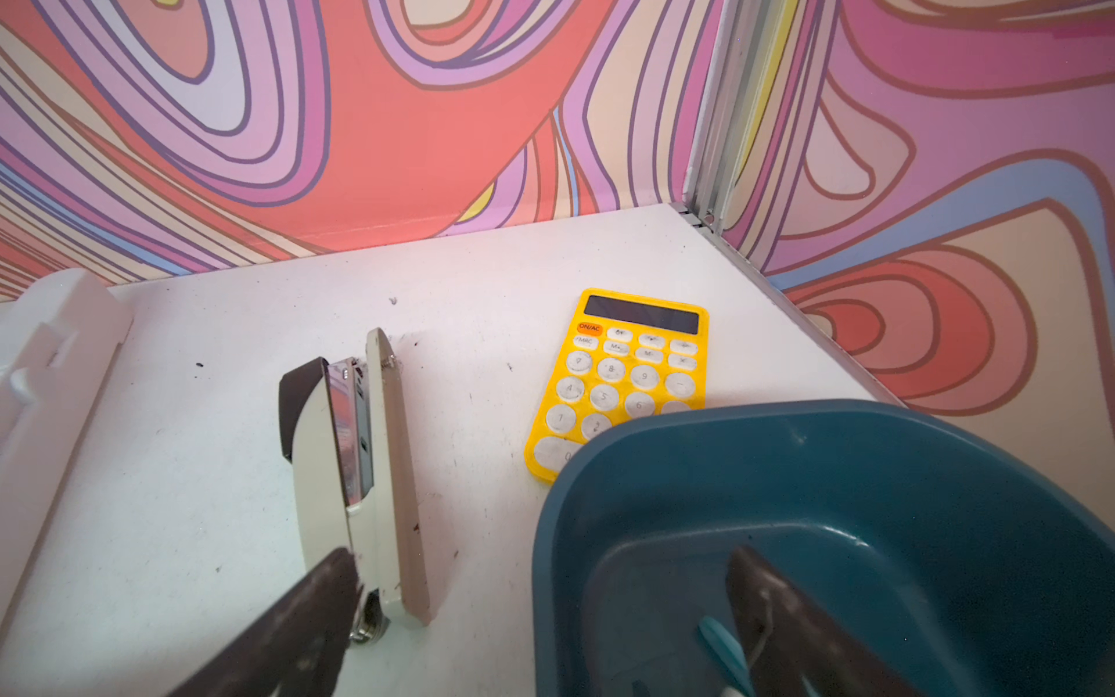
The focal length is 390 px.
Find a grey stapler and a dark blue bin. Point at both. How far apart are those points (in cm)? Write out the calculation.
Grey stapler: at (342, 417), depth ≈ 20.9 cm
Dark blue bin: at (958, 562), depth ≈ 13.9 cm
Gap across the image ≈ 25.7 cm
Depth gap = 20.9 - 13.9 = 7.0 cm
Straight-line distance = √(gap across the image² + depth gap²) = √(25.7² + 7.0²) = 26.6 cm
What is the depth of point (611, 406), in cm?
22.1
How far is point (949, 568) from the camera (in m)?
0.142
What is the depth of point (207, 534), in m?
0.191
